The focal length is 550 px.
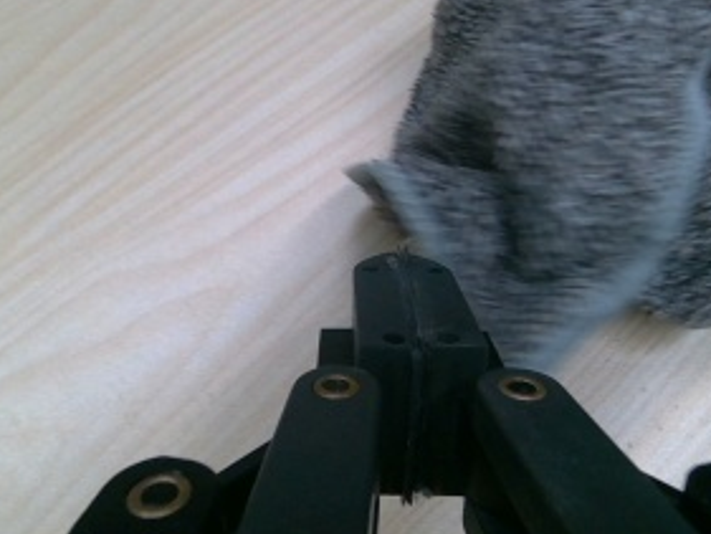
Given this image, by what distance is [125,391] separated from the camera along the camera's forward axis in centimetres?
14.8

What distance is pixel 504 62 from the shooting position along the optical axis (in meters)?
0.12

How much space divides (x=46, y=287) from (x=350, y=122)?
0.11m

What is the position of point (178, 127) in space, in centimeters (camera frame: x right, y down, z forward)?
(-6.0, -4.7, 18.6)

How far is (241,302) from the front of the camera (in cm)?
15.9

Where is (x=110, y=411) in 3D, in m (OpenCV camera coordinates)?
(-0.066, 0.039, 0.146)

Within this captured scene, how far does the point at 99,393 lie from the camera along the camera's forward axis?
148 mm

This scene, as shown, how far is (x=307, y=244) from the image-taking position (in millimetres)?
167

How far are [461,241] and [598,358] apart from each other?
0.200ft

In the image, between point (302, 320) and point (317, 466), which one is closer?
point (317, 466)

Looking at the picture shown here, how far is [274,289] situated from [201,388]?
0.113 ft

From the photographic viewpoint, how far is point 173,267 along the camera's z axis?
0.16m

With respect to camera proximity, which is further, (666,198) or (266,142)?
(266,142)

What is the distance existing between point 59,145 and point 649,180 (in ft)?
0.58

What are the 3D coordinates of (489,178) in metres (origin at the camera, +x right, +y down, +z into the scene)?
(0.029, -0.019, 0.120)

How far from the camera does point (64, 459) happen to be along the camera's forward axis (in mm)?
141

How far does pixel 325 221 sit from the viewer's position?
17.0 cm

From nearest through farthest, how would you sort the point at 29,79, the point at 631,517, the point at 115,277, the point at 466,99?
the point at 631,517
the point at 466,99
the point at 115,277
the point at 29,79

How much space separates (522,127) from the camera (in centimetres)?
12.6

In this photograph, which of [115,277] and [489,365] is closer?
[489,365]

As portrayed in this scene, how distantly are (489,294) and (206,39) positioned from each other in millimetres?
147

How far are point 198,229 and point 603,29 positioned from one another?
0.12 meters

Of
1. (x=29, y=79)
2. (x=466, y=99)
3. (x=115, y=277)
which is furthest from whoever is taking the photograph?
(x=29, y=79)
